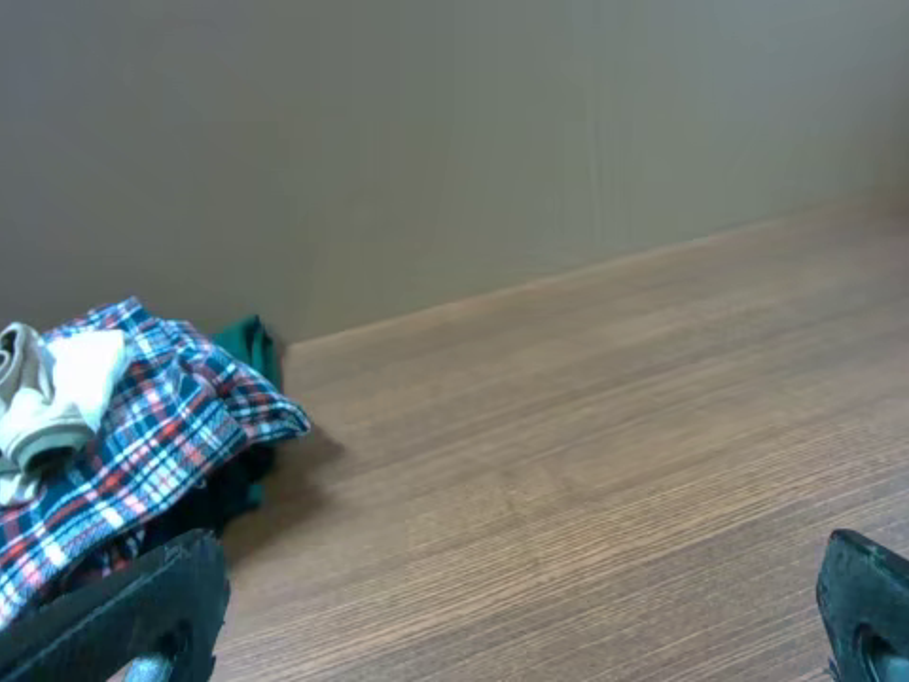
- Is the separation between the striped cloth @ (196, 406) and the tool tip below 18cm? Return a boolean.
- False
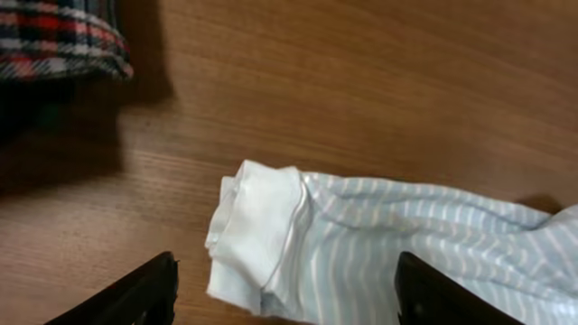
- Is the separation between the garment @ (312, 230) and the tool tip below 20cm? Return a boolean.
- True
